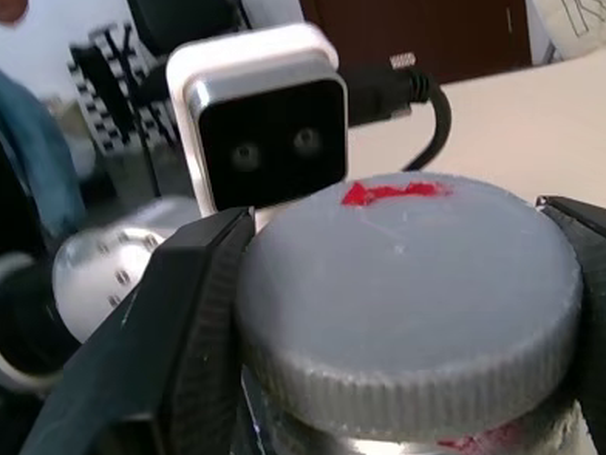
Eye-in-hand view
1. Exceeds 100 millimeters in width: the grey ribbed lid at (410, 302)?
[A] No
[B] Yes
[A]
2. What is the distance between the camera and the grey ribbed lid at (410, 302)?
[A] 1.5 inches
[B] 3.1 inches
[B]
